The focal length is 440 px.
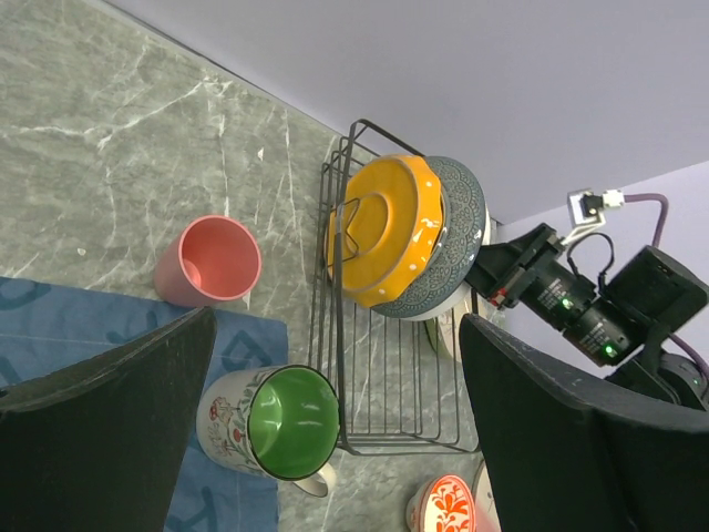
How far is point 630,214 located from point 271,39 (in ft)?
2.311

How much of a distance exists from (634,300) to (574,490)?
1.331 ft

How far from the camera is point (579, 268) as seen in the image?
85.8cm

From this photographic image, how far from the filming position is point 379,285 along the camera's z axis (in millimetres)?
484

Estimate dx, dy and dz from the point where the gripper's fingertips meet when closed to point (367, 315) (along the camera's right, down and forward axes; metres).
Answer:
(0.027, 0.051, 0.490)

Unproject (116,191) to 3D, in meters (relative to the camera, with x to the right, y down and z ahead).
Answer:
(-0.241, -0.079, 0.439)

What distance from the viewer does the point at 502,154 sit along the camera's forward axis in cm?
75.1

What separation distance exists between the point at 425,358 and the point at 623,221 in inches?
18.55

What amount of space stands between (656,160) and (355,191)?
0.559 m

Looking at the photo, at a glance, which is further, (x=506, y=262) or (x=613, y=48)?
(x=613, y=48)

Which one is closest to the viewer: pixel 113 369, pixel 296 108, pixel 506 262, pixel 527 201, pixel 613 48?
pixel 113 369

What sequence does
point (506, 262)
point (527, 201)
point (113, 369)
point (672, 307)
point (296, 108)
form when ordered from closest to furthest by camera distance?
point (113, 369), point (672, 307), point (506, 262), point (296, 108), point (527, 201)

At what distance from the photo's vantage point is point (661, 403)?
2.89 inches

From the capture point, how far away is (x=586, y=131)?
26.81 inches

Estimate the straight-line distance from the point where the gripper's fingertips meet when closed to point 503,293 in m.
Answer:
0.342

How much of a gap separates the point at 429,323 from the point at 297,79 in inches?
16.59

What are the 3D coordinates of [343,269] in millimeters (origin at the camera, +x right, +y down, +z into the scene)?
(-11, 1, 539)

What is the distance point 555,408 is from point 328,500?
0.520m

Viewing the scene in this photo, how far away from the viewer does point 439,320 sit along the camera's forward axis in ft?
2.291

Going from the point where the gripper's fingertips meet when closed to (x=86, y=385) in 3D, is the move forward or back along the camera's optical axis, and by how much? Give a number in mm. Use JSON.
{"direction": "back", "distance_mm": 67}

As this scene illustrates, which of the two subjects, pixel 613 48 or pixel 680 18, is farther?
pixel 613 48

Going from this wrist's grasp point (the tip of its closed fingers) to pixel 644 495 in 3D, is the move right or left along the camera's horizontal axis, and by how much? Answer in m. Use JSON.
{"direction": "right", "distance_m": 0.045}

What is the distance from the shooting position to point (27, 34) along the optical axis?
0.416m

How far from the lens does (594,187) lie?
0.837 m

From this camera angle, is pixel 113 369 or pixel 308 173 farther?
pixel 308 173

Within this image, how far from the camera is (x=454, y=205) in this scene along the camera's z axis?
1.615 feet

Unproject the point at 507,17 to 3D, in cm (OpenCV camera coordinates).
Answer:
(17.7, -28.7, 49.0)
